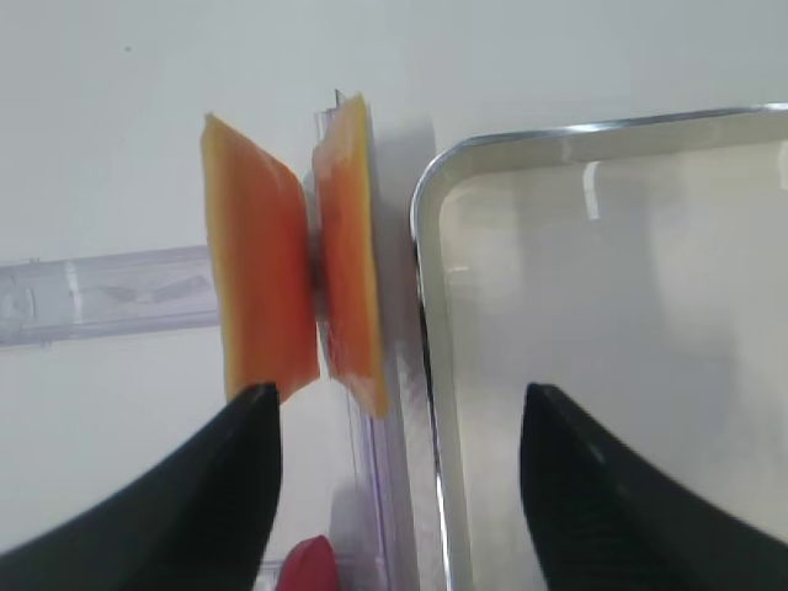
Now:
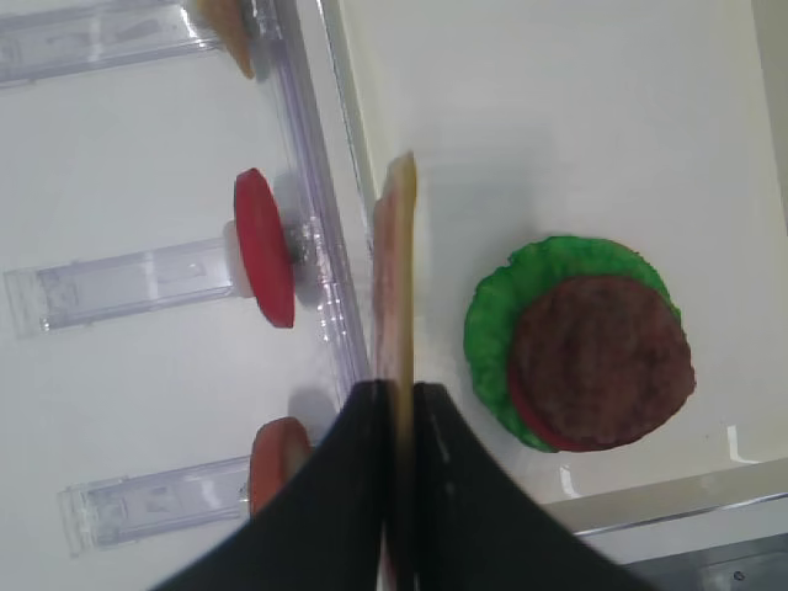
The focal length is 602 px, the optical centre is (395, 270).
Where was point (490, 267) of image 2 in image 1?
out of view
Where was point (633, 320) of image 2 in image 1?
out of view
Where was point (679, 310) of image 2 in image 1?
out of view
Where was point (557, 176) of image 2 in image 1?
hidden
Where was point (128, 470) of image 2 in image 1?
out of view
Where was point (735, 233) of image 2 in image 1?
out of view
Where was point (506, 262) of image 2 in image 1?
out of view
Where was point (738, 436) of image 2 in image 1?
out of view
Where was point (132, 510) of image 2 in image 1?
out of view
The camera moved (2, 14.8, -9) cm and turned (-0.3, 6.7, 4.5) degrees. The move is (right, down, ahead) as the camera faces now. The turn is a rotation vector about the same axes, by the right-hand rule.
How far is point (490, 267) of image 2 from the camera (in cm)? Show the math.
In image 1: out of view, so can't triangulate
Depth ~ 34.9 cm
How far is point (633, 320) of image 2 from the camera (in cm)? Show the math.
In image 1: out of view, so can't triangulate
Depth ~ 30.7 cm
